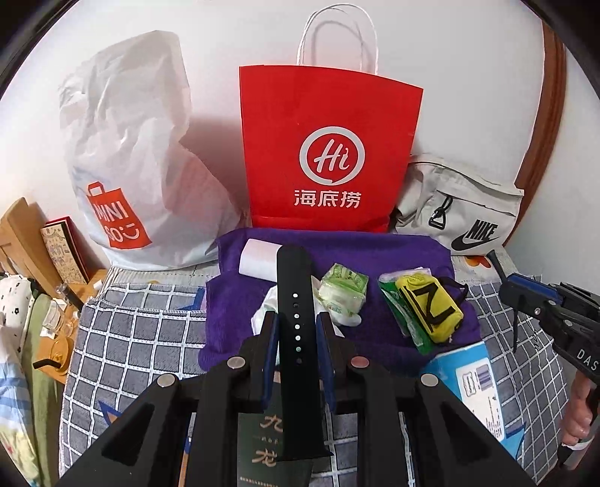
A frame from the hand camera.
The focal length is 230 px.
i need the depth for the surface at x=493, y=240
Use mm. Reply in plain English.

From where the picture was taken, the surface at x=493, y=240 is about 354 millimetres away.

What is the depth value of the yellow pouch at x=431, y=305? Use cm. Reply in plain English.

The estimated depth of the yellow pouch at x=431, y=305 from the camera is 27.2 centimetres.

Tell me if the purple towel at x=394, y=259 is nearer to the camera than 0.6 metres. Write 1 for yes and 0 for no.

1

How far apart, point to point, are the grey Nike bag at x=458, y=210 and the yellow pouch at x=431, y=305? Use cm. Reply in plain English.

The Euclidean distance from the grey Nike bag at x=458, y=210 to the yellow pouch at x=431, y=305 measures 18.6 centimetres.

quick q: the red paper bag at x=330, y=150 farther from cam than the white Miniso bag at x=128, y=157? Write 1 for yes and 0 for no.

1

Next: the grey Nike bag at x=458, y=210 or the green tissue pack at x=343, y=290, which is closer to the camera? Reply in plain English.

Of the grey Nike bag at x=458, y=210 and the green tissue pack at x=343, y=290, nearest the camera position is the green tissue pack.

